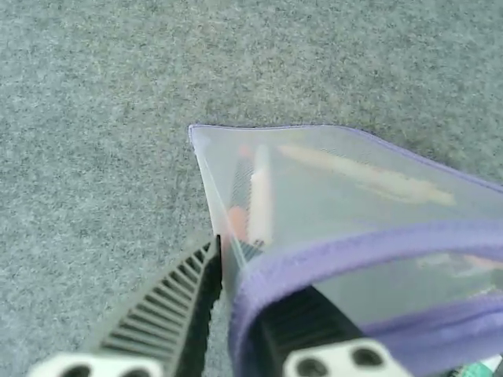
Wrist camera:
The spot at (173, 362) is twenty centimetres above the table.
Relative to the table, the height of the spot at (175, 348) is nineteen centimetres.
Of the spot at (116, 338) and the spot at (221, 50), the spot at (221, 50) is lower.
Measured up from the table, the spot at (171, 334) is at nineteen centimetres.
